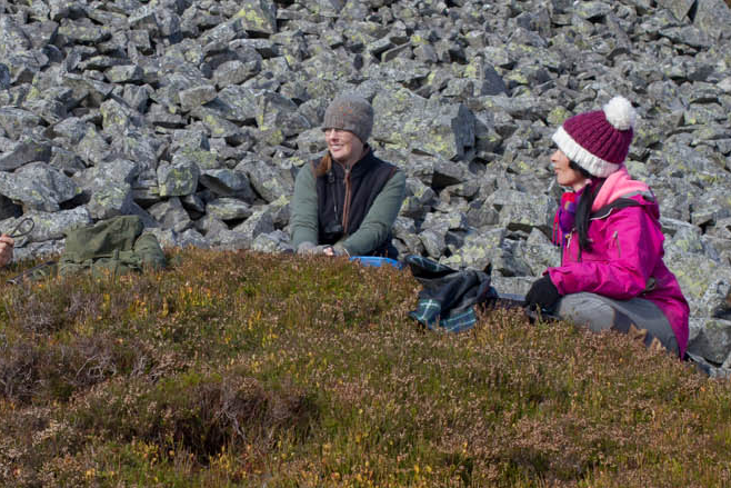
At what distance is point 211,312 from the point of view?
9.83m

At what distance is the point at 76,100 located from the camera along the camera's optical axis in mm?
16328

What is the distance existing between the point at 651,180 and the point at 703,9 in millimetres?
11327

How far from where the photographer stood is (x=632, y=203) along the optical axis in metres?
10.1

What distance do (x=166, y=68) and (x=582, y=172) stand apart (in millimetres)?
9377

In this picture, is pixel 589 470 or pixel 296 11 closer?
pixel 589 470

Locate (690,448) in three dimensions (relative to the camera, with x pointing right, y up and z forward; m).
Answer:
(2.07, -1.33, 7.89)

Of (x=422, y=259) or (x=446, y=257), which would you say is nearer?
(x=422, y=259)

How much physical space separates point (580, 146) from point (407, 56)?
11.6m

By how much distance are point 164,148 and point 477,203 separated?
4.38 m

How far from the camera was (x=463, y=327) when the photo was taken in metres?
10.1

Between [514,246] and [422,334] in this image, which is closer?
[422,334]

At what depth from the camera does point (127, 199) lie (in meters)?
13.8

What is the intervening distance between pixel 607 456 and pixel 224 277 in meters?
4.07

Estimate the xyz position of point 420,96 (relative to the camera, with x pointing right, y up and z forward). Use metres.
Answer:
(0.84, 2.35, 19.23)

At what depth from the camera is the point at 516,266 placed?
559 inches

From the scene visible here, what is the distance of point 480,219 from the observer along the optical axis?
1615 centimetres

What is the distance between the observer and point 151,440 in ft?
25.8

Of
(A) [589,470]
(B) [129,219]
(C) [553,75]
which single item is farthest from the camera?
(C) [553,75]

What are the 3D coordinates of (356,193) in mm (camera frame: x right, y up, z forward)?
(-112, 509, 12190)

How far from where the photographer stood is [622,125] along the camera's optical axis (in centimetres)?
1008

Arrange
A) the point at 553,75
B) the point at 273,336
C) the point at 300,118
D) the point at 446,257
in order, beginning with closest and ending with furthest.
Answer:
the point at 273,336
the point at 446,257
the point at 300,118
the point at 553,75

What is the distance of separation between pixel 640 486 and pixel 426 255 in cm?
734
